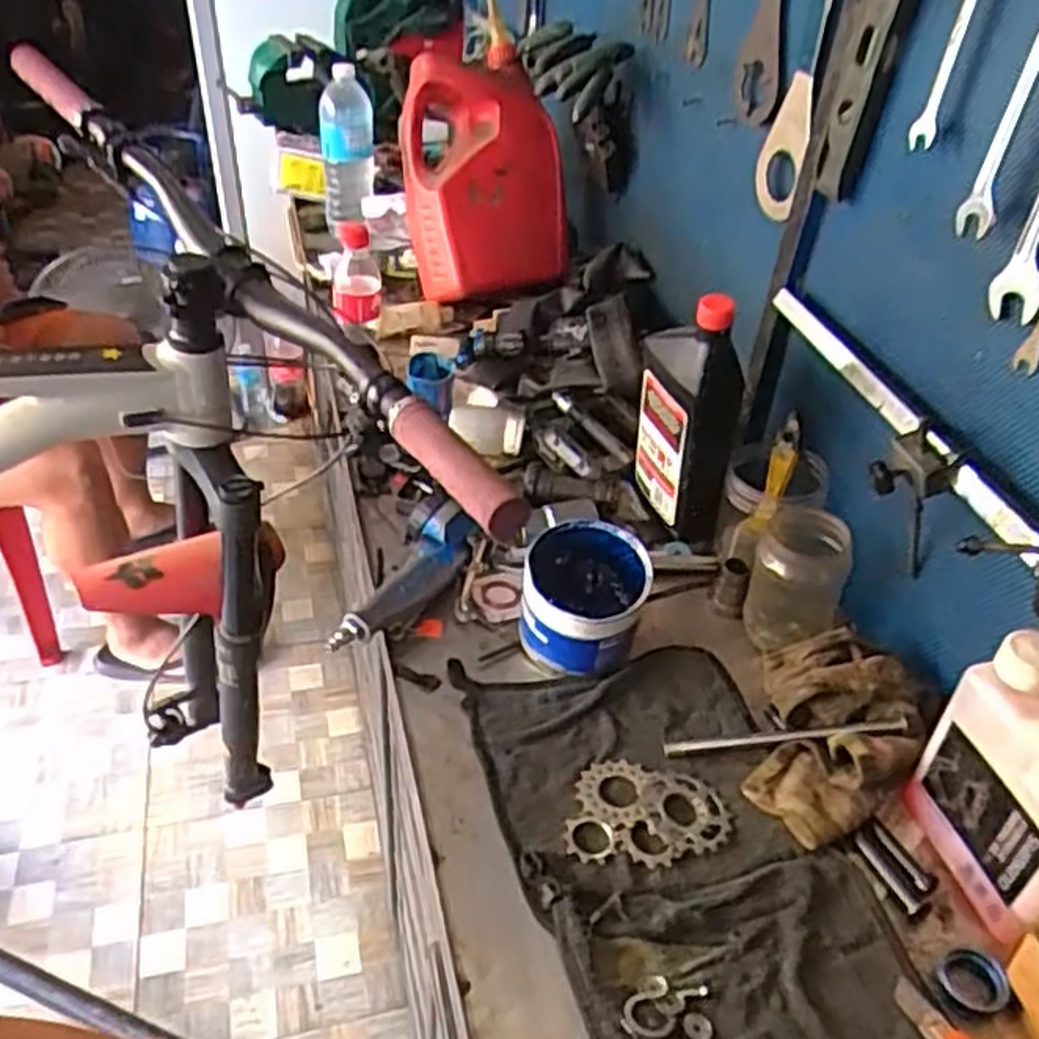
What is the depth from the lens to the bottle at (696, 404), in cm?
83.6
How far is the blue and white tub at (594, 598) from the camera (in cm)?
75.3
